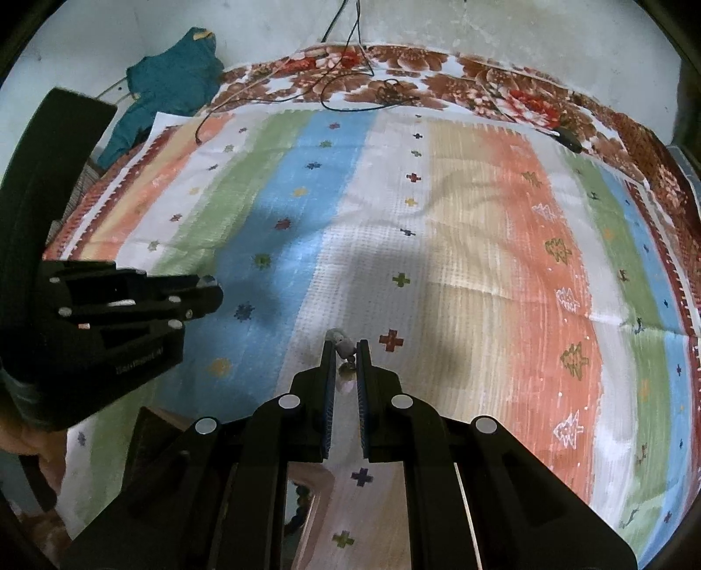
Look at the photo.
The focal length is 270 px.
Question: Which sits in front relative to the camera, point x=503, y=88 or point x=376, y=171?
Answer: Point x=376, y=171, by the look of it.

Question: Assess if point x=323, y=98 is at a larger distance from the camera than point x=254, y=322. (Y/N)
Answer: Y

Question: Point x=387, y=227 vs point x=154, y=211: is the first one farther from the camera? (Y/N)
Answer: N

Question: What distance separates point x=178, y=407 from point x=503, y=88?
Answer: My estimate is 86.1 centimetres.

